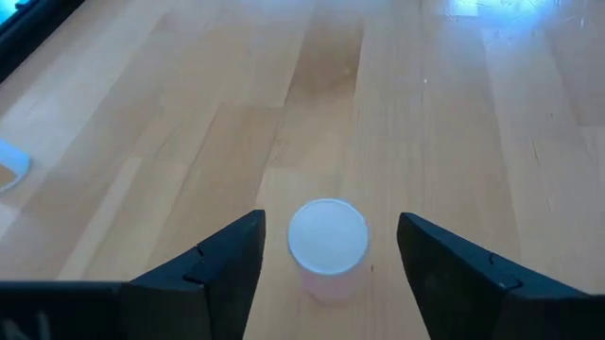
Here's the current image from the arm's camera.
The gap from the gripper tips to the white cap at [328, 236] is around 0.009 m.
